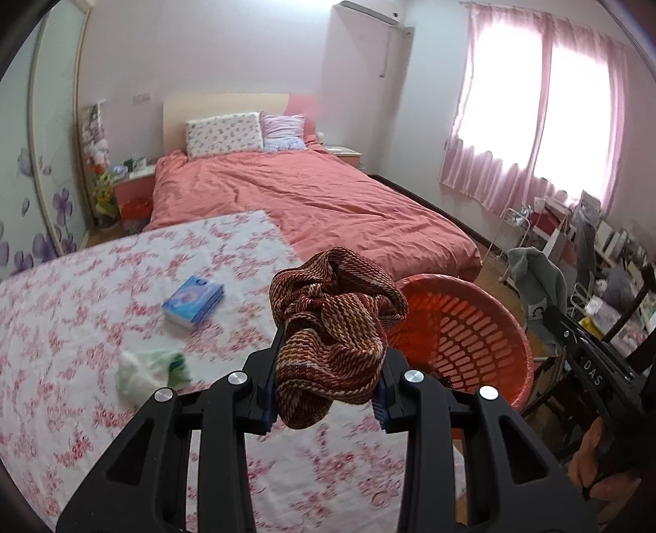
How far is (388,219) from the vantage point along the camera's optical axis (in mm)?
1196

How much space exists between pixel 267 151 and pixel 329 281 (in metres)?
2.179

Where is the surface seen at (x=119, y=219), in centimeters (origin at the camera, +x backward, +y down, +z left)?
(-165.2, -42.9, 184.2)

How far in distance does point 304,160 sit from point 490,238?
6.292ft

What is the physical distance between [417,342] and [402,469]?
1.148ft

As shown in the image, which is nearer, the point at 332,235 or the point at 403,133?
the point at 332,235

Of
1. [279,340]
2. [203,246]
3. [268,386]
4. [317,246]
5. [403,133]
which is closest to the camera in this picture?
[268,386]

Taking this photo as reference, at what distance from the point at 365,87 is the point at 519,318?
283.3cm

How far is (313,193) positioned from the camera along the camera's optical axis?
135.0 cm

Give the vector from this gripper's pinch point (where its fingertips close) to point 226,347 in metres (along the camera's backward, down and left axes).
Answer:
(-0.122, 0.053, 0.110)

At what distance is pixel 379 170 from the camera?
3223 millimetres

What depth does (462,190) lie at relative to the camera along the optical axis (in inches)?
88.31

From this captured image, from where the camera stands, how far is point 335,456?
17.6 centimetres

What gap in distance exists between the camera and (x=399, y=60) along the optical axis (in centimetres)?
230.4

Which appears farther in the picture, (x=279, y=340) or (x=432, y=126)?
(x=432, y=126)

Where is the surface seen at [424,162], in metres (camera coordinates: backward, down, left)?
(-2.603, -1.220, -1.125)

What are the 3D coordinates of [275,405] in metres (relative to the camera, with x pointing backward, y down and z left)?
(-0.073, 0.045, 0.017)

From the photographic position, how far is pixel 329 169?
1763 millimetres

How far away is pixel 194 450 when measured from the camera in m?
0.126

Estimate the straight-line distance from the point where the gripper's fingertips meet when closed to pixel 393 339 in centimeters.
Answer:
38.5

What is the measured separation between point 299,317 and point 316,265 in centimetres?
3.6

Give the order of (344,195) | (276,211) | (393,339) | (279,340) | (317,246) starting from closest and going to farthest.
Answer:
(279,340), (393,339), (317,246), (276,211), (344,195)

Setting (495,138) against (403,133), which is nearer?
(495,138)

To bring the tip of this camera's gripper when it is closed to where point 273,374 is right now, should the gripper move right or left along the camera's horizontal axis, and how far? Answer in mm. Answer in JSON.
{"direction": "left", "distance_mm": 18}

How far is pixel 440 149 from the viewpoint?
7.775 ft

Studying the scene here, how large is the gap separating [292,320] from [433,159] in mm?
2946

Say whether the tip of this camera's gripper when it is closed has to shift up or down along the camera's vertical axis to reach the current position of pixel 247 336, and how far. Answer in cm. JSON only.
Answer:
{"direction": "down", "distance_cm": 4.3}
